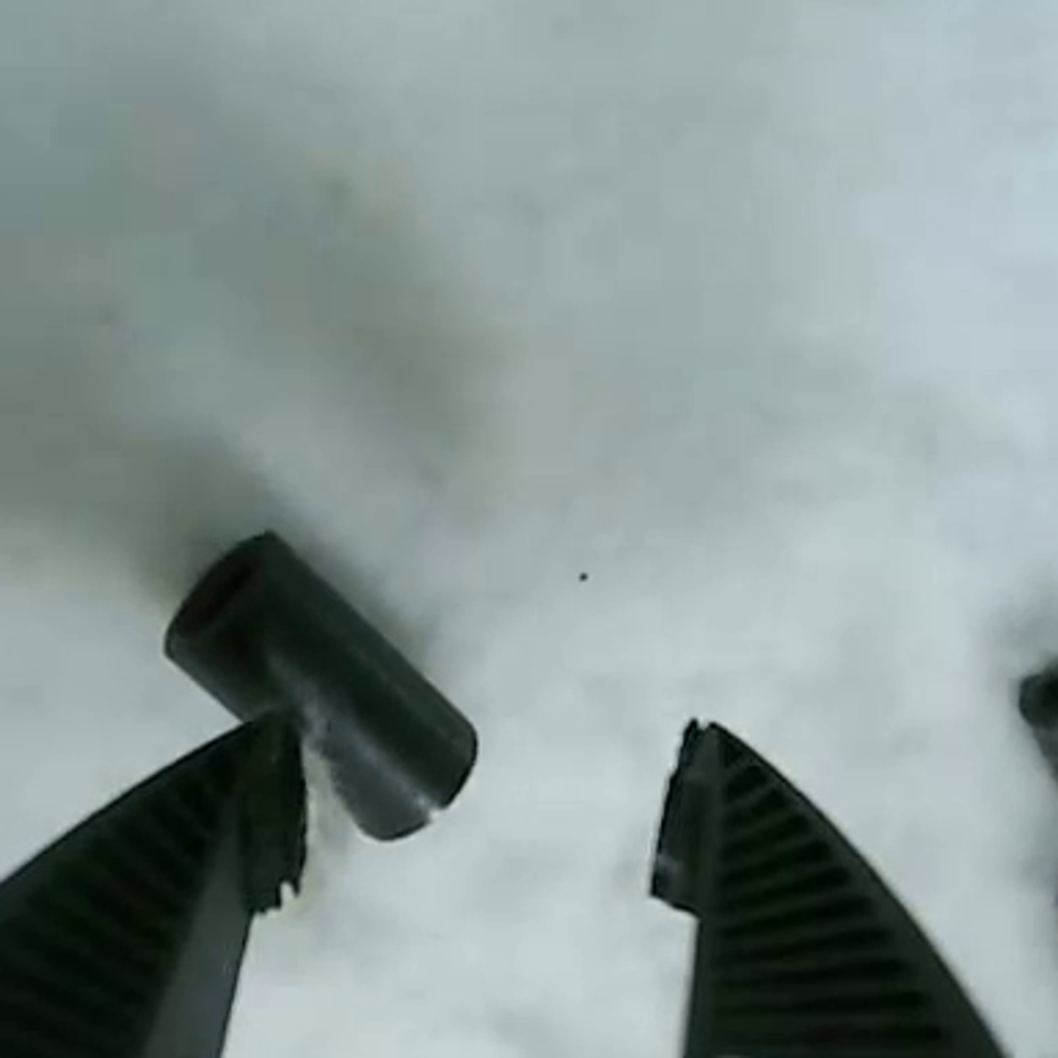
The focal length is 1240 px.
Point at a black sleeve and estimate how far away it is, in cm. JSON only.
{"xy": [312, 687], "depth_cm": 12.9}
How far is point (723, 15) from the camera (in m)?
0.143
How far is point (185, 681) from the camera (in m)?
0.139
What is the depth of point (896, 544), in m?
0.167
